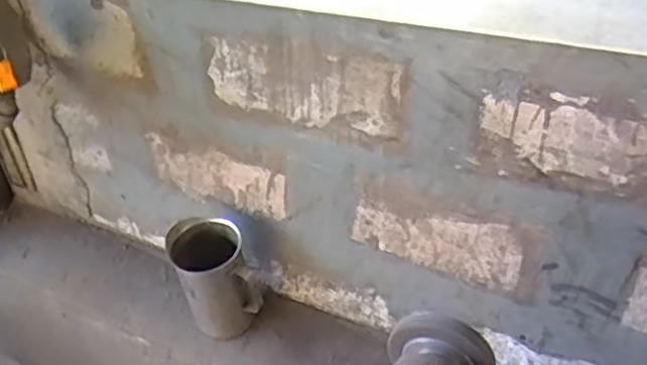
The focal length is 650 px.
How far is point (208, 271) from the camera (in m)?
1.103
